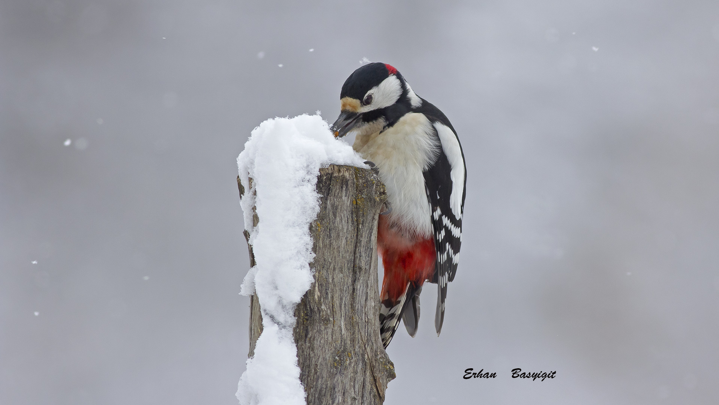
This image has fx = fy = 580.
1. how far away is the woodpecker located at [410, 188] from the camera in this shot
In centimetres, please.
42.6
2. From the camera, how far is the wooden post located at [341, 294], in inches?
13.6
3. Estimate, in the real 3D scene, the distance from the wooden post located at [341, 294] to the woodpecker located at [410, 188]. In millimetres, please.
114
